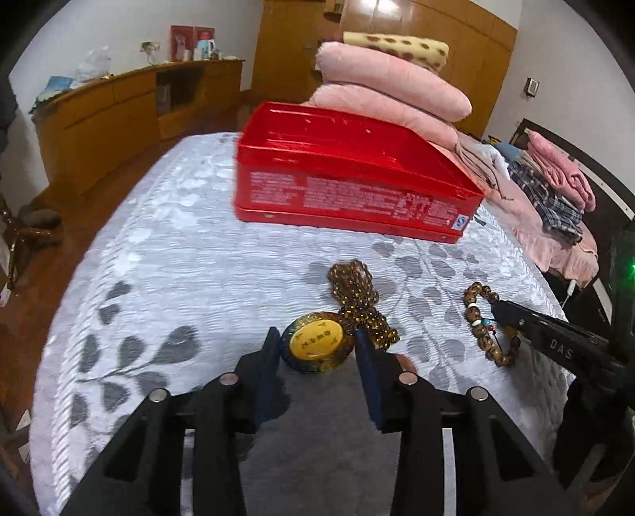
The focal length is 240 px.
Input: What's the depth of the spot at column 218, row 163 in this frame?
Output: Roughly 27.4 centimeters from the viewpoint.
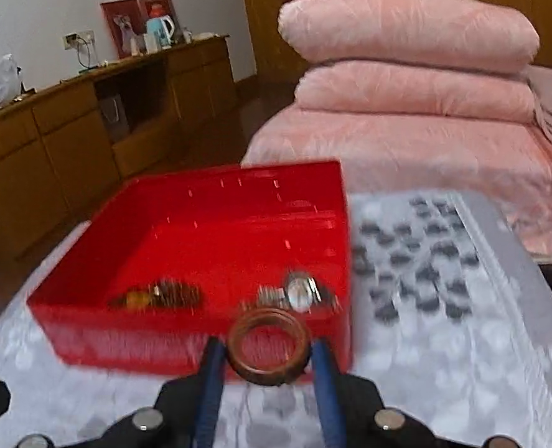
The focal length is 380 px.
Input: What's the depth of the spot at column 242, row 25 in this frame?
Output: Roughly 371.3 centimeters from the viewpoint.
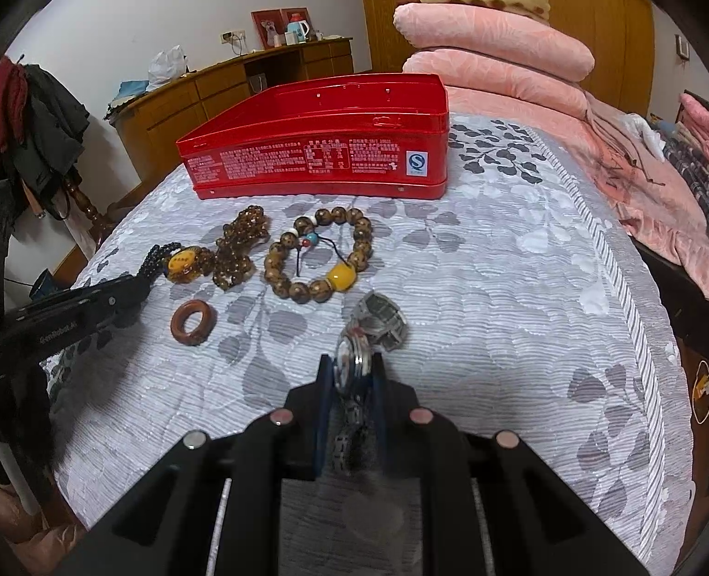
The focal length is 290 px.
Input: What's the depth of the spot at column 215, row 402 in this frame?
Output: Roughly 12.0 centimeters from the viewpoint.
